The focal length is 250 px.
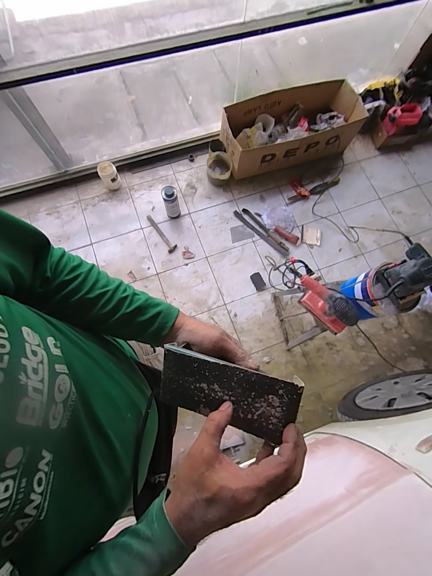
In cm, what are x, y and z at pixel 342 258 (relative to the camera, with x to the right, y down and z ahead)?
(80.5, -19.1, 161.7)

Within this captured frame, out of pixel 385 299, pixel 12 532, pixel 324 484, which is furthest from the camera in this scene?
pixel 385 299

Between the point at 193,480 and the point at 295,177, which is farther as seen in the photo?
the point at 295,177

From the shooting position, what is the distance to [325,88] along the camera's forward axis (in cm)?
152.8

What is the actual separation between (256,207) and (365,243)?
74.5cm

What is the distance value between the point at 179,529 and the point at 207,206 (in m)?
1.581

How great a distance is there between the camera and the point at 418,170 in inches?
71.96

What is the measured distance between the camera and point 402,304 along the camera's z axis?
811mm

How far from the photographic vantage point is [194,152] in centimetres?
173.2

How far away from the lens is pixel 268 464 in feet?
0.870

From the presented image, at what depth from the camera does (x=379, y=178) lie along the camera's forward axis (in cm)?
177.6

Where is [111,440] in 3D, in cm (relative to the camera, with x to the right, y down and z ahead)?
(-11.7, 17.1, 28.5)

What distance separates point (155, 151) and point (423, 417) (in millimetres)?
1955

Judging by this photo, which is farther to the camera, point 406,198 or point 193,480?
point 406,198

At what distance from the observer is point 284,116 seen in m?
1.632

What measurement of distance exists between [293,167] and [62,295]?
167.0 cm

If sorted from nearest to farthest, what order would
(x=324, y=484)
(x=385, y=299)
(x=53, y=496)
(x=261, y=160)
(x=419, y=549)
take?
(x=53, y=496) < (x=419, y=549) < (x=324, y=484) < (x=385, y=299) < (x=261, y=160)

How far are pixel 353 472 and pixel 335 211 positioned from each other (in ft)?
4.855

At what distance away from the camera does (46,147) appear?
154.5cm

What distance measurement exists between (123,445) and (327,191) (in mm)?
1851

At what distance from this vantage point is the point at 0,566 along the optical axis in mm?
183

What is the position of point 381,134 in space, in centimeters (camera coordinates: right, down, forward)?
(118.0, -109.2, 180.7)
